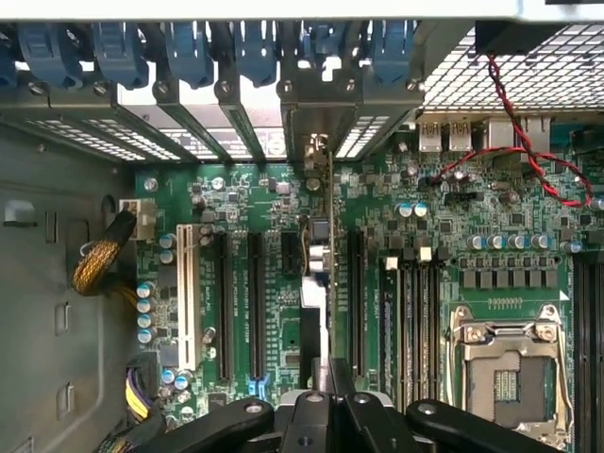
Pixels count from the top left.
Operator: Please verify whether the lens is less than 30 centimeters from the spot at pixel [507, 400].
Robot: Yes.
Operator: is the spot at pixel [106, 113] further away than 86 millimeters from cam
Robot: Yes.
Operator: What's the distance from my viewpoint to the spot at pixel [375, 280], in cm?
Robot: 23.3
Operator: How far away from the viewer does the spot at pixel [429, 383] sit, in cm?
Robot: 23.2
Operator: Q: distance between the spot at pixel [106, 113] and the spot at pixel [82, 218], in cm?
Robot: 8.2
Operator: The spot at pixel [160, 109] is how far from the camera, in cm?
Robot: 13.1
